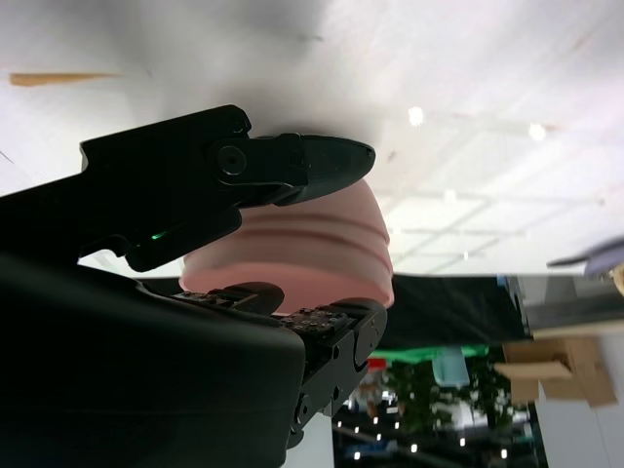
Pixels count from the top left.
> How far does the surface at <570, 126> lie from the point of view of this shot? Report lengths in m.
0.244 m
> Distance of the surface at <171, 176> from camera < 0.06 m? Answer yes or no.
no
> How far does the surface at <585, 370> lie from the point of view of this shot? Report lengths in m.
1.953 m
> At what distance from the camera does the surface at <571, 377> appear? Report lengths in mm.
1965 mm
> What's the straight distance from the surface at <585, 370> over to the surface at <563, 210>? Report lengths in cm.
205.5 cm
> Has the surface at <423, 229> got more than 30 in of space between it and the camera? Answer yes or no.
no
